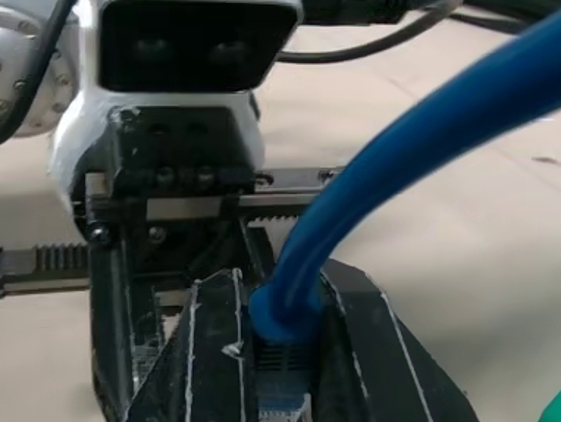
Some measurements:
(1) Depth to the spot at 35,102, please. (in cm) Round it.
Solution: 20 centimetres
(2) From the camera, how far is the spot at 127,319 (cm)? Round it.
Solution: 13 centimetres
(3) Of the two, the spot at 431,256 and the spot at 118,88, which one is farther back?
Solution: the spot at 431,256
